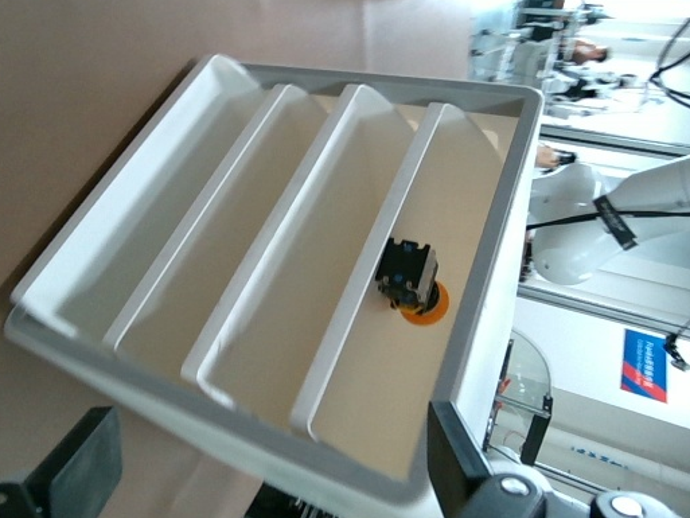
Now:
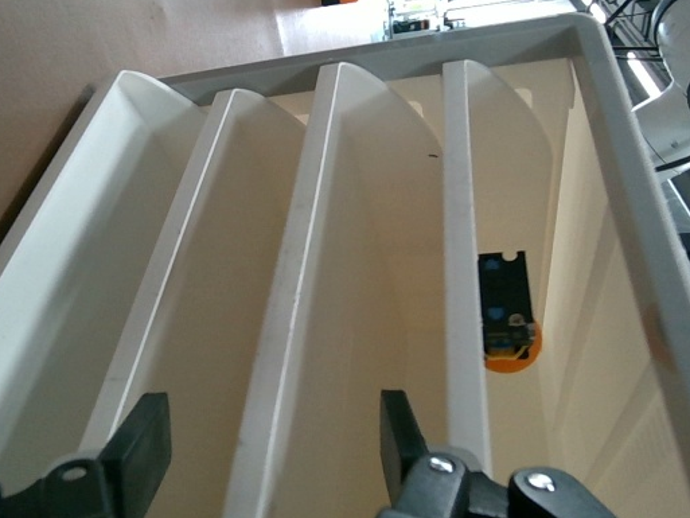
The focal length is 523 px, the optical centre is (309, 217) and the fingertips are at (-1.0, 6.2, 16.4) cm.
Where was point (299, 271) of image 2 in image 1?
[281, 221]
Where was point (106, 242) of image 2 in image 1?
[181, 168]
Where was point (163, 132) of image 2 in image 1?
[235, 101]
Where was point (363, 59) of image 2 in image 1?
[379, 86]
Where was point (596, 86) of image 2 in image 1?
[512, 147]
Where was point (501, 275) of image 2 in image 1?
[411, 255]
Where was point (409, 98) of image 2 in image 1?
[408, 118]
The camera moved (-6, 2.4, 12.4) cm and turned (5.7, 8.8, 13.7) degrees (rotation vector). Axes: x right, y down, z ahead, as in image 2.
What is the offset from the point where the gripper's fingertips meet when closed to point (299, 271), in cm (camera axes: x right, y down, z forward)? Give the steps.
Same point in image 1: (281, 221)
Lens distortion: small
Without the rotation = (281, 221) rotated by (-5.7, -8.8, -13.7) degrees = (208, 290)
Shift in x = 208 − 299 = -91 px
Pixels from centre = 208 − 309 = -101 px
Depth = (focal length × move right − pixels from centre × move ahead) / shift = (523 × (-6) − (-101) × 12.4) / (-91) = (-3138 − (-1252.4)) / (-91) = -1885.6 / (-91) = 20.7 cm
Right of the camera = (x − centre x) × depth / focal length = (299 − 309) × 20.7 / 523 = -0.4 cm
Down from the camera = (y − centre y) × depth / focal length = (271 − 217) × 20.7 / 523 = 2.1 cm
From the fingertips = (right, down, depth) − fingertips = (-0.4, 2.1, 20.7) − (-1.0, 6.2, 16.4) = (0.6, -4.1, 4.3) cm
Between the fingers? no
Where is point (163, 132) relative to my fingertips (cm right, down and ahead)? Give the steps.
Same point in image 1: (235, 101)
Lens distortion: small
Without the rotation = (235, 101) rotated by (-5.7, -8.8, -13.7) degrees = (133, 182)
Shift in y = 182 − 132 = 50 px
Pixels from centre = 182 − 217 = -35 px
Depth = (focal length × move down − pixels from centre × move ahead) / shift = (523 × 2.4 − (-35) × 12.4) / 50 = (1255.2 − (-434)) / 50 = 1689.2 / 50 = 33.8 cm
Right of the camera = (x − centre x) × depth / focal length = (163 − 309) × 33.8 / 523 = -9.4 cm
Down from the camera = (y − centre y) × depth / focal length = (132 − 217) × 33.8 / 523 = -5.5 cm
From the fingertips = (right, down, depth) − fingertips = (-9.4, -5.5, 33.8) − (-1.0, 6.2, 16.4) = (-8.4, -11.7, 17.4) cm
Between the fingers? no
